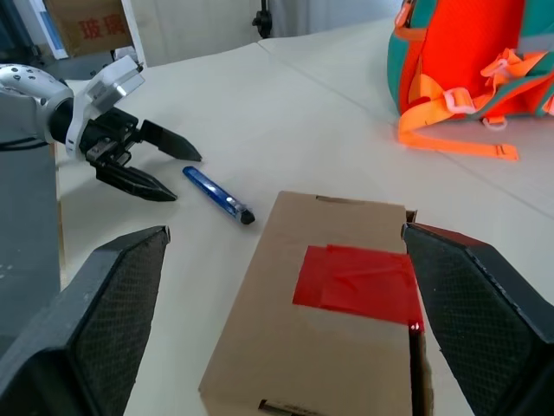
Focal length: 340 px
lens-to-surface at x=238, y=345 distance ... 15.8 cm
depth order the surface at x=410, y=376 vs the surface at x=416, y=159 - farther ... the surface at x=416, y=159
nearer item, the surface at x=177, y=154 vs the surface at x=394, y=341 ... the surface at x=394, y=341
the surface at x=226, y=348 distance to camera ... 15.8 cm
camera depth of the surface at x=441, y=176 ... 34.0 cm
Distance (the surface at x=416, y=159, the surface at x=177, y=154) ... 26.1 cm
